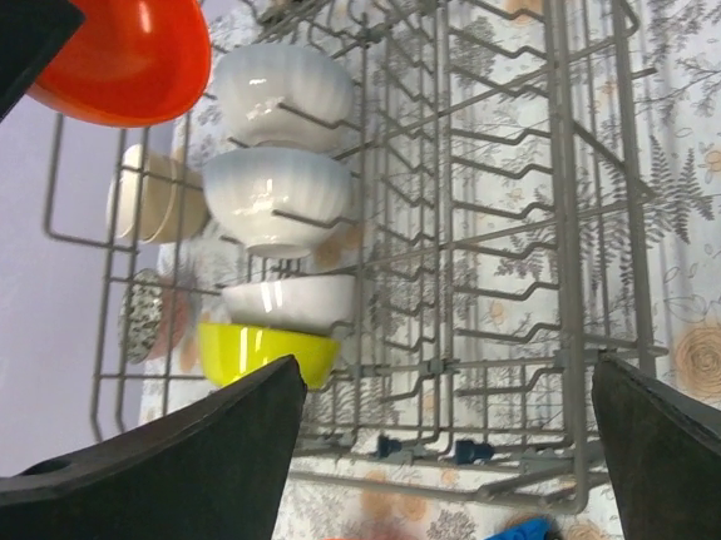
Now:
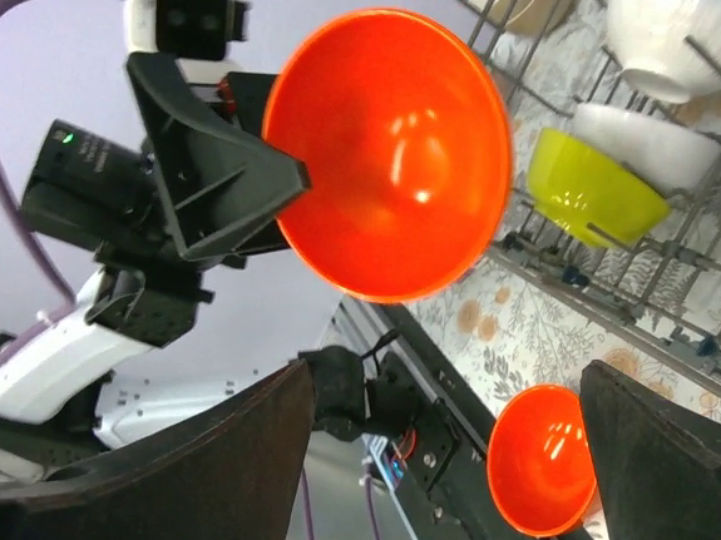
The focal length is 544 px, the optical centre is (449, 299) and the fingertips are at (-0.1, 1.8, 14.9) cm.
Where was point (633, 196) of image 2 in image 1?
[298, 346]
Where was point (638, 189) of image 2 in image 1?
[299, 339]
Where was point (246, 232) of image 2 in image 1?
out of view
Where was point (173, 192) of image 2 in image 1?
out of view
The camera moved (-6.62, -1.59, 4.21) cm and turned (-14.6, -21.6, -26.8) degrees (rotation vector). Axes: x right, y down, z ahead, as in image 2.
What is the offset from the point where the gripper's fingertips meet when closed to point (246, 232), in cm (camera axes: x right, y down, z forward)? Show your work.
Same point in image 1: out of view, so can't triangulate
Depth ≈ 24.0 cm
Right of the camera = (x - centre x) * depth / focal length = (246 - 449) * 24.0 / 544 = -9.0 cm
Down from the camera = (y - centre y) * depth / focal length = (232 - 299) * 24.0 / 544 = -3.0 cm
Offset = (right, down, depth) - fingertips = (-9.0, -3.0, 24.0) - (-0.1, 1.8, 14.9) = (-8.9, -4.8, 9.1) cm
Is that point where the fingertips would close? no
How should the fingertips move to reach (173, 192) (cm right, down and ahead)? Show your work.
Same point in image 1: out of view, so can't triangulate
Depth ≈ 24.9 cm
Right of the camera = (x - centre x) * depth / focal length = (173 - 449) * 24.9 / 544 = -12.6 cm
Down from the camera = (y - centre y) * depth / focal length = (192 - 299) * 24.9 / 544 = -4.9 cm
Offset = (right, down, depth) - fingertips = (-12.6, -4.9, 24.9) - (-0.1, 1.8, 14.9) = (-12.5, -6.7, 10.0) cm
Is that point where the fingertips would close? no
